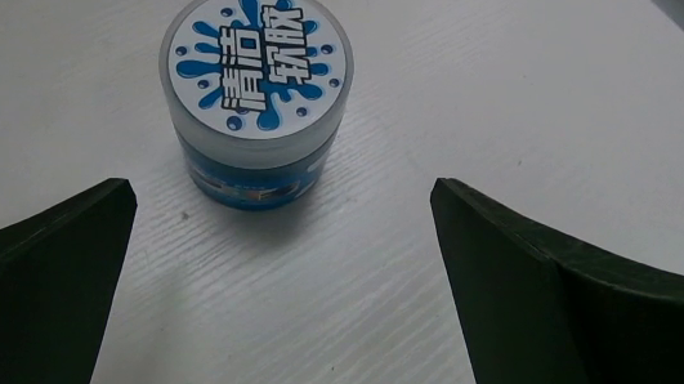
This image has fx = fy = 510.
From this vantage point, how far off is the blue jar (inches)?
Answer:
6
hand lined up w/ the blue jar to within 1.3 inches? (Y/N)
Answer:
Y.
